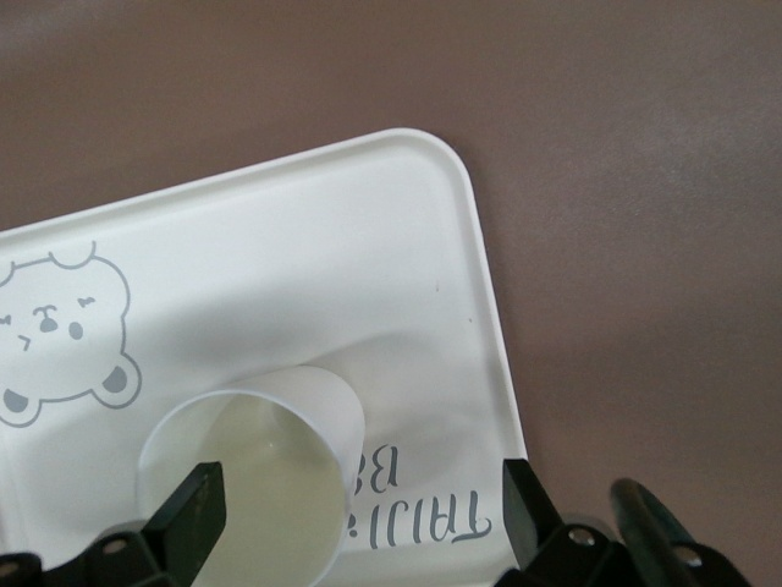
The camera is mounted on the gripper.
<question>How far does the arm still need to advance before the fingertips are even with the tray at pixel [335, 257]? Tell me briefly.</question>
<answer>Roughly 79 millimeters ahead of the tips.</answer>
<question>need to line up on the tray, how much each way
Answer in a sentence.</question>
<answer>Move the gripper 17 millimeters to the left and 70 millimeters up.</answer>
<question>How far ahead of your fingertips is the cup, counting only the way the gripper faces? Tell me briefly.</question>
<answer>Around 71 millimeters to go.</answer>
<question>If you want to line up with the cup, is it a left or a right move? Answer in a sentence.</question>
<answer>Pretty sure it's left.</answer>
